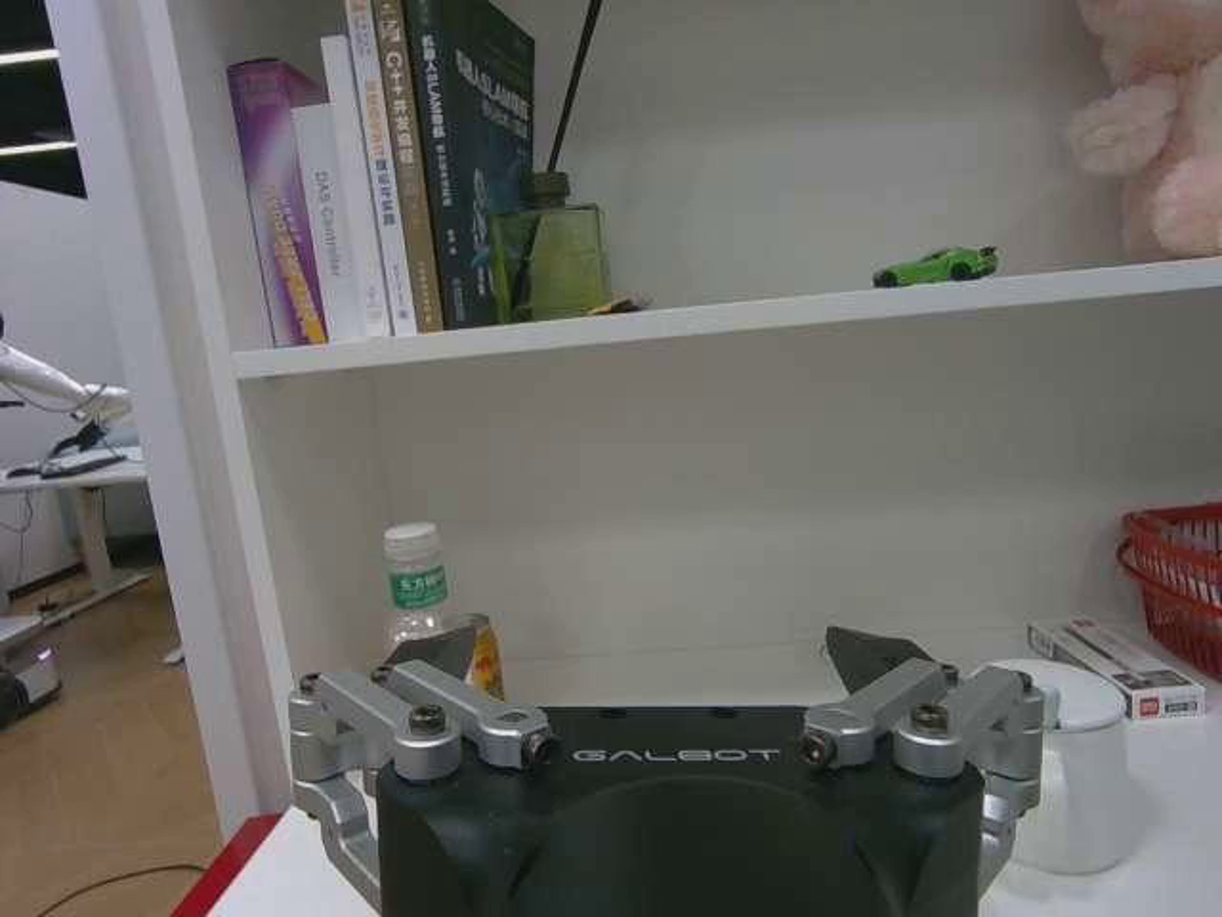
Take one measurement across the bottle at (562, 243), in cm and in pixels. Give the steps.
True span ≈ 8.8 cm
Edge pixels: (493, 252), (602, 239)
Span in pixels = √((602 − 493)² + (252 − 239)²) = 110 px
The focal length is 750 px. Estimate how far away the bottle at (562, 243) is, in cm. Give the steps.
Depth = focal length × true span ÷ span in pixels = 750 × 8.8 ÷ 110 = 60.0 cm
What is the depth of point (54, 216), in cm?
414.9
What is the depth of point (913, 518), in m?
0.75
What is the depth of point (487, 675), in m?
0.65
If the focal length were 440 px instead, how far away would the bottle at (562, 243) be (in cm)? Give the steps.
Depth = focal length × true span ÷ span in pixels = 440 × 8.8 ÷ 110 = 35.2 cm
